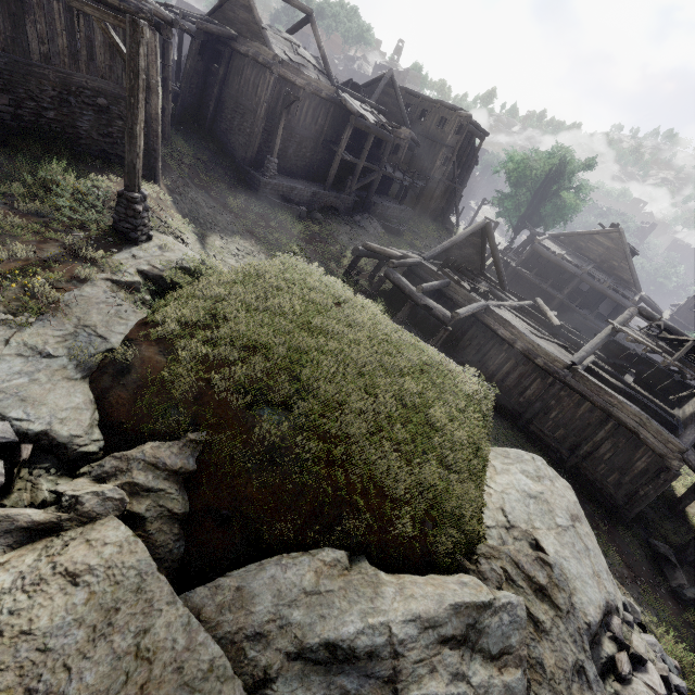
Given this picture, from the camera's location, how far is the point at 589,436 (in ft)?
47.7

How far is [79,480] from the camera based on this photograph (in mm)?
5250

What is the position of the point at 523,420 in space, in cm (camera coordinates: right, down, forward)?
(812, 338, 1600)

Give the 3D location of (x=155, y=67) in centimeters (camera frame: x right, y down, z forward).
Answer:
(-685, -1000, 1242)

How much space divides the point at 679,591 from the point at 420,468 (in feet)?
41.7

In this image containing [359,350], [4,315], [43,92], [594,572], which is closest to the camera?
[4,315]

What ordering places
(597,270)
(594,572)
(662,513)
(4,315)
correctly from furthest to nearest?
(597,270)
(662,513)
(594,572)
(4,315)

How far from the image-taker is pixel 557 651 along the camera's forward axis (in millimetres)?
6602

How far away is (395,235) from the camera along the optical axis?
29922 millimetres

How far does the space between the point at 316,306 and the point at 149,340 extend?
407 cm

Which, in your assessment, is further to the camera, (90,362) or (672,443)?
(672,443)

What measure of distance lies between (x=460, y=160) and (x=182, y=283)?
36084 millimetres

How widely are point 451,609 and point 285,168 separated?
25.8 meters

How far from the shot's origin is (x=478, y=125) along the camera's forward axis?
33.8 m

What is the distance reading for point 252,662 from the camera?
422 centimetres

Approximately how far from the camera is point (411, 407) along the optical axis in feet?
26.1

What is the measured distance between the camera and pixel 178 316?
754 cm

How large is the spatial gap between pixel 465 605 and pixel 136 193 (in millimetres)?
11456

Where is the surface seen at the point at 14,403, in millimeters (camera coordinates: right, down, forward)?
(-4935, 829, 5152)

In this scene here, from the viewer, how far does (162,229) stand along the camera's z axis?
11.6 m

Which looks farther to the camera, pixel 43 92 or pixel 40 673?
pixel 43 92

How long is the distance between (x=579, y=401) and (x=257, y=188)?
20.5m

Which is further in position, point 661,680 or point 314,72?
point 314,72
